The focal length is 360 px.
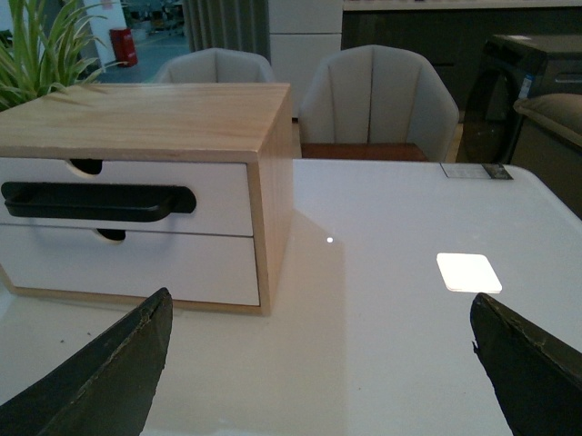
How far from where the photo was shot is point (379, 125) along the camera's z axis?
1.186 meters

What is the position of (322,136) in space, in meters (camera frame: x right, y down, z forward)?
(0.101, -0.277, 1.172)

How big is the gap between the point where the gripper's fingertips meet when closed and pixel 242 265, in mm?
298

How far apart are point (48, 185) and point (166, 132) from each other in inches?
5.17

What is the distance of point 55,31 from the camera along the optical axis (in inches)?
23.91

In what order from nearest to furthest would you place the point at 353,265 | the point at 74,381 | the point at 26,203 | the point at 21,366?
the point at 74,381
the point at 26,203
the point at 21,366
the point at 353,265

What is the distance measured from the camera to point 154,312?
0.285 feet

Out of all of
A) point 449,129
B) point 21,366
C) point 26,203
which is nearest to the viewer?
point 26,203

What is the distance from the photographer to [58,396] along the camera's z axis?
62 millimetres

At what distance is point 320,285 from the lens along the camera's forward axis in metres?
0.493

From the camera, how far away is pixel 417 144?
115.2 cm

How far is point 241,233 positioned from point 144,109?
8.37 inches

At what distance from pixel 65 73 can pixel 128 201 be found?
451mm

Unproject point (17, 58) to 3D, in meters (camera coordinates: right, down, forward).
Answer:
(-0.451, -0.271, 0.592)

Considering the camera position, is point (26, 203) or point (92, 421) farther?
point (26, 203)

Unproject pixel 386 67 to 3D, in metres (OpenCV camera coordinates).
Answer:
(0.297, -0.486, 1.129)

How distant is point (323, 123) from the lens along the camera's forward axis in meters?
1.161

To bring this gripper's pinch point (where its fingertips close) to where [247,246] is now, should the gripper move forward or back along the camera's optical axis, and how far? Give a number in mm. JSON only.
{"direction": "forward", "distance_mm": 275}

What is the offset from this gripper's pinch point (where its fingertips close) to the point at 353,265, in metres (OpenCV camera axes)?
(0.083, 0.041, 0.429)

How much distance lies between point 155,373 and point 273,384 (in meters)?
0.313

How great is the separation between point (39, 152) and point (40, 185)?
0.037 m

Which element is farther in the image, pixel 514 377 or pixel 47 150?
pixel 47 150

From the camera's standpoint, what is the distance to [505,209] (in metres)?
0.663

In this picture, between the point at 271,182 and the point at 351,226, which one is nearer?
the point at 271,182

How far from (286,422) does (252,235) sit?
0.600 feet

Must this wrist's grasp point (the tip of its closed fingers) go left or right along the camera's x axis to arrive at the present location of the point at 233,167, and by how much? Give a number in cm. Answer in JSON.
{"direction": "left", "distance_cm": 6.0}

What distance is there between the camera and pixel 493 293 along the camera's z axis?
1.579 ft
